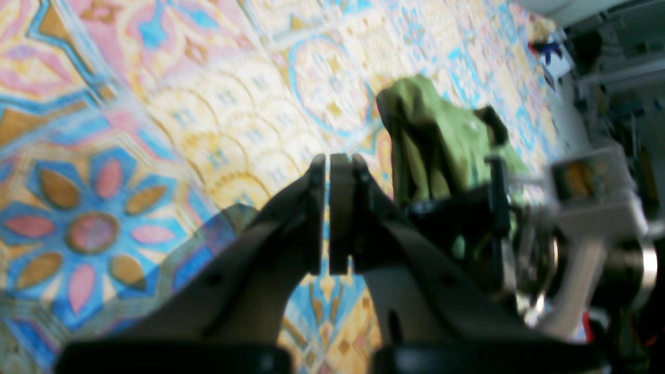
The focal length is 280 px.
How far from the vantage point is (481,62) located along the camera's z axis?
470 millimetres

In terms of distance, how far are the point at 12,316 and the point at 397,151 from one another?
0.255 m

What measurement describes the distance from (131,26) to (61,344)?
0.147 m

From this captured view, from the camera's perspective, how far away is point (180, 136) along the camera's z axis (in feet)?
0.480

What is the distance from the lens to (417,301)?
0.206 ft

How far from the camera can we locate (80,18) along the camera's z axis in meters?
0.129

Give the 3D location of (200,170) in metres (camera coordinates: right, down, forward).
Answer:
(-0.073, -0.011, 0.149)

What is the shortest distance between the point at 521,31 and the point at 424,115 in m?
0.658

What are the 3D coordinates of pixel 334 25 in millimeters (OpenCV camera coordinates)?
(-2, -144, 246)

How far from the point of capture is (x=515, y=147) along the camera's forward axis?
496 mm

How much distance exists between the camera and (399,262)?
0.240ft

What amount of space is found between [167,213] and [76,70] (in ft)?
0.243

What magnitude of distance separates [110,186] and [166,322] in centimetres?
10.1

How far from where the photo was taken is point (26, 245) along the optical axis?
0.103m

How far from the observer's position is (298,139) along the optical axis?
0.642ft

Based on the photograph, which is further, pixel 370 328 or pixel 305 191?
pixel 370 328

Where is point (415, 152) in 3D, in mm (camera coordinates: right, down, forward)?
(73, -35, 264)

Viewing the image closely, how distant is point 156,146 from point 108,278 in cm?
6.3

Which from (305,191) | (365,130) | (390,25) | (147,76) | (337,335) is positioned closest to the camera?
(305,191)

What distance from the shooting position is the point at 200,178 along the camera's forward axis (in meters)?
0.148

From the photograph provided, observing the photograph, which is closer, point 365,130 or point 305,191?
point 305,191

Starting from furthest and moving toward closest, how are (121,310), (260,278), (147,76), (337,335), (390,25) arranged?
(390,25)
(337,335)
(147,76)
(121,310)
(260,278)

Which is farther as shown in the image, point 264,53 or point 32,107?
point 264,53
